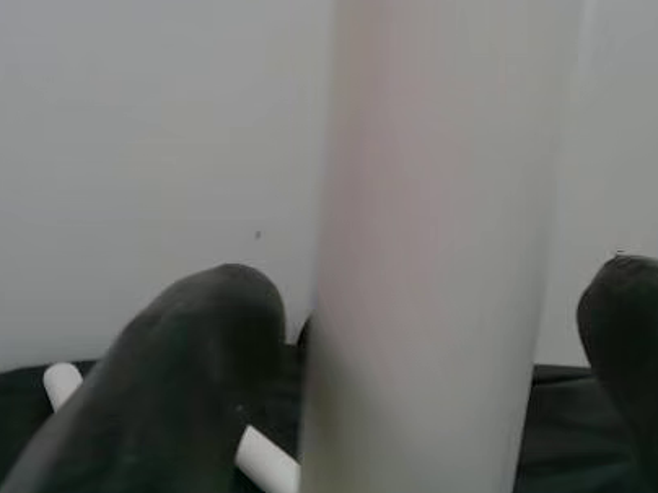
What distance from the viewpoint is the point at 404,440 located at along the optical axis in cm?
8.3

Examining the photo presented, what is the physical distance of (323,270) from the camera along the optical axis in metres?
0.09

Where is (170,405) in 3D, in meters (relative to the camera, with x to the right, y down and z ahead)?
(-0.016, 0.016, 0.067)

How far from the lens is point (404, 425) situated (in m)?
0.08

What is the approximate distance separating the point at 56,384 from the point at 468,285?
18.57 inches

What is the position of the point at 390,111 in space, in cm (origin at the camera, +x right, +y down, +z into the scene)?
(0.8, -1.7, 8.2)

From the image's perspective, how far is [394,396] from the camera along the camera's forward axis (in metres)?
0.08

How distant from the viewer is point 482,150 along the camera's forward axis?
77 millimetres

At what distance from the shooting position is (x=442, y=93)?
0.08 metres

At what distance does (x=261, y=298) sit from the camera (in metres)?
0.09

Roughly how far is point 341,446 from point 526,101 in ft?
0.16

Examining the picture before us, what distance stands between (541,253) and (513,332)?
1.1 centimetres

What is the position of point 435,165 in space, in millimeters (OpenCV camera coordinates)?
(13, -10, 79)

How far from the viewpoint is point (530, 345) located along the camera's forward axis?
8.8 cm

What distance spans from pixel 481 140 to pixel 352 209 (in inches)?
0.76

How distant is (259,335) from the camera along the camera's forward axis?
8.8 cm

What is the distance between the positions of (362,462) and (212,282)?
3.2cm
